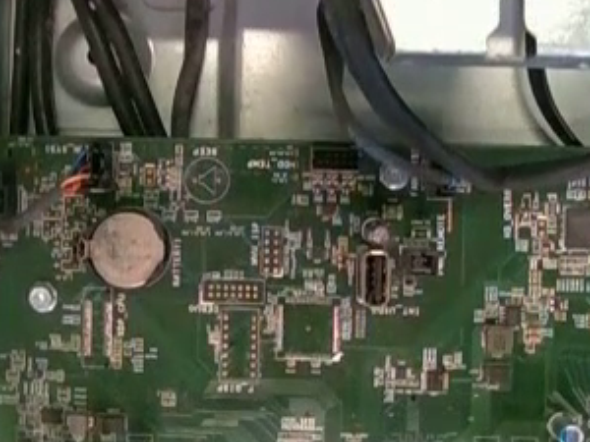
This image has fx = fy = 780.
**Question:** Roughly how far is the spot at x=331, y=63 from the spot at x=240, y=258 in the actual scene in cm?
**Answer:** 7.5 cm.

**Question:** Roughly how far is the spot at x=354, y=285 from the spot at x=321, y=307 in the actual scene in cm?
**Answer:** 1.1 cm.

**Question:** Roughly how far is the spot at x=419, y=112 from the spot at x=539, y=387 in the actual scene in cm?
**Answer:** 8.2 cm.

**Question:** How far away does the spot at x=539, y=387 sit from the point where this was shot in cm?
**Answer:** 21.4 cm.

**Question:** Can you see whether the spot at x=240, y=258 or the spot at x=331, y=63 is farther from the camera?
**Answer:** The spot at x=240, y=258.

**Question:** Estimate how far from the lens the spot at x=419, y=112 is. In cm, please.
**Answer:** 22.5 cm.

